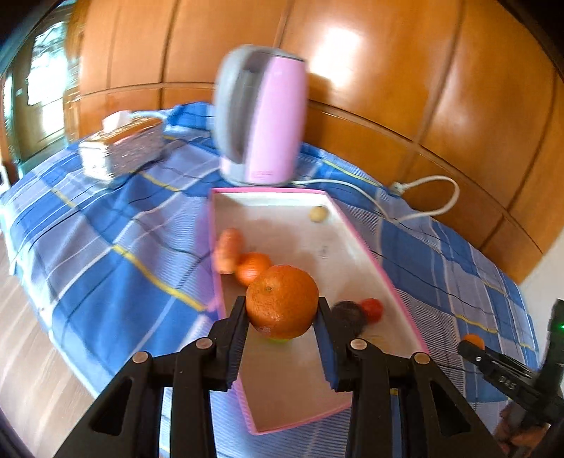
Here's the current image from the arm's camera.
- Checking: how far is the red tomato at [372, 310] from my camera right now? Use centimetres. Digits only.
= 20.7
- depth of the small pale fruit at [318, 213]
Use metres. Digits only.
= 0.320
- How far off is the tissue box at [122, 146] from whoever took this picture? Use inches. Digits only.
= 11.0
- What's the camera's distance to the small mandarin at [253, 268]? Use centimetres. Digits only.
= 20.1
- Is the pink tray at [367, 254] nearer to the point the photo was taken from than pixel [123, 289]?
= No.
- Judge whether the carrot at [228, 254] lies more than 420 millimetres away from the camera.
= No.
